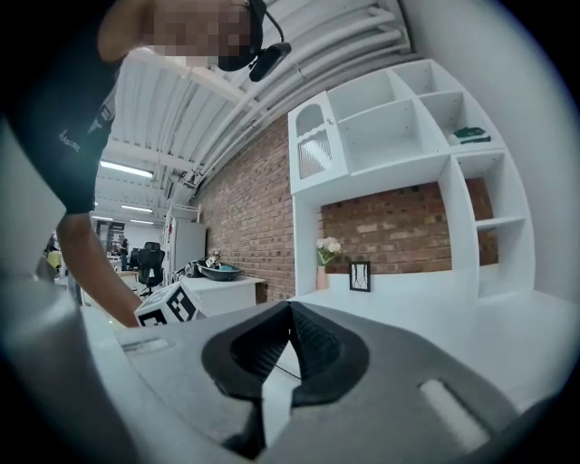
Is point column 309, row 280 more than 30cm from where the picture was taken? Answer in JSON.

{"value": true}

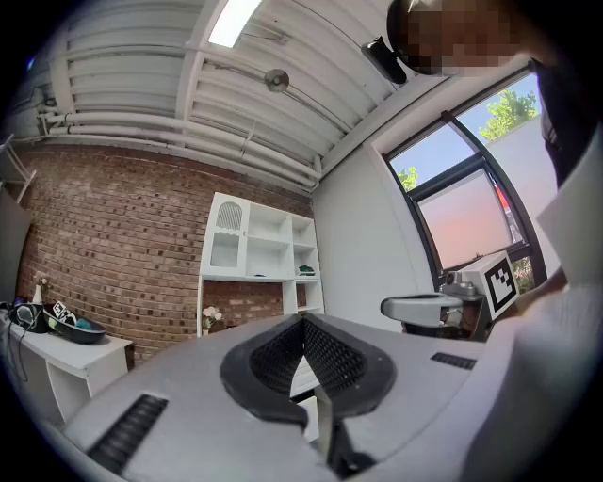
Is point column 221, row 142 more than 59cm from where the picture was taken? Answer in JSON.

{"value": true}

